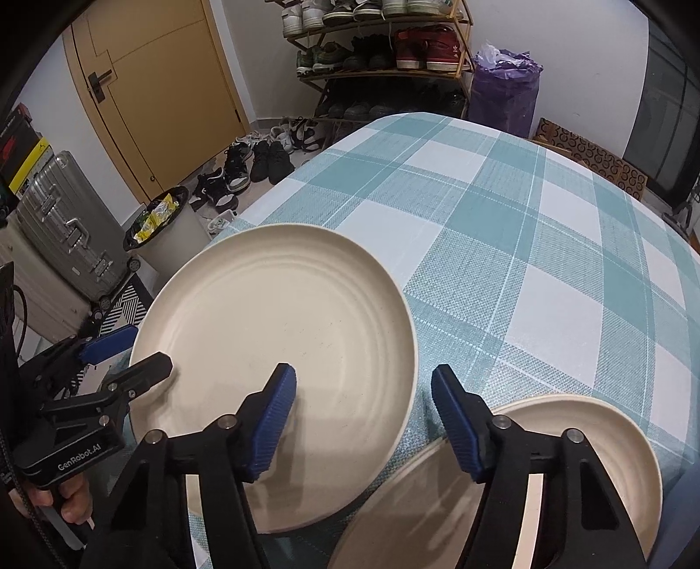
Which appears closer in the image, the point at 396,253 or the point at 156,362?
the point at 156,362

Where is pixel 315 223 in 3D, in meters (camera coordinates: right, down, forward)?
(-0.041, -0.069, 0.223)

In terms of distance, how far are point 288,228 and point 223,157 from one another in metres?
1.728

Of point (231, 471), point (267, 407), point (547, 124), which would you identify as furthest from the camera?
point (547, 124)

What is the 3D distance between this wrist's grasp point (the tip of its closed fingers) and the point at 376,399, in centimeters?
1.5

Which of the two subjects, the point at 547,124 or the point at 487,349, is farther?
the point at 547,124

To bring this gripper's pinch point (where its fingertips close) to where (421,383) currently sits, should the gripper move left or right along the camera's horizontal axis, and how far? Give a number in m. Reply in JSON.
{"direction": "right", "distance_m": 0.032}

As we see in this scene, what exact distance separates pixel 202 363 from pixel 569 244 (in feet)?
1.027

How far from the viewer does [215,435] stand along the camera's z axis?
0.068 metres

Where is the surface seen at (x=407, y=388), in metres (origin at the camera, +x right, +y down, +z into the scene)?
(0.021, 0.040, 0.120)

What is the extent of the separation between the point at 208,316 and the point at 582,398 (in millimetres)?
244

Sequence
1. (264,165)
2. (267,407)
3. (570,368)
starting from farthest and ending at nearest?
(264,165)
(570,368)
(267,407)

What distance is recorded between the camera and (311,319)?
0.167 meters

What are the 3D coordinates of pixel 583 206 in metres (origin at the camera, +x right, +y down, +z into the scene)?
(0.246, -0.107, 0.209)

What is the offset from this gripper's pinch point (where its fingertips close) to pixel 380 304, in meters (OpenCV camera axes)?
(0.009, -0.035, 0.024)

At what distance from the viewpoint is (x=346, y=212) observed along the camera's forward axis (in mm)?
226

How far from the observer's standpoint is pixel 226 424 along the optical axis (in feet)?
0.240

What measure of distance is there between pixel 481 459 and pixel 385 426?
61 mm

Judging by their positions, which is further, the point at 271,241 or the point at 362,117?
the point at 362,117

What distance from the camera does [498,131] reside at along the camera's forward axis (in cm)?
30.4

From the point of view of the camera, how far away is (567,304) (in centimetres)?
15.6

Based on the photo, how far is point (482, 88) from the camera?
506 millimetres

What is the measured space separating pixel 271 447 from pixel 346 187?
233mm

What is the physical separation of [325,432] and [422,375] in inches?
2.45

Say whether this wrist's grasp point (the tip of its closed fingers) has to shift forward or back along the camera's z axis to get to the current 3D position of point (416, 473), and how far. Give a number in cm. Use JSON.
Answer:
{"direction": "back", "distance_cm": 3.3}

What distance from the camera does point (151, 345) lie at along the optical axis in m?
0.156

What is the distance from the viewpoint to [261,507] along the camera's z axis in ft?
0.338
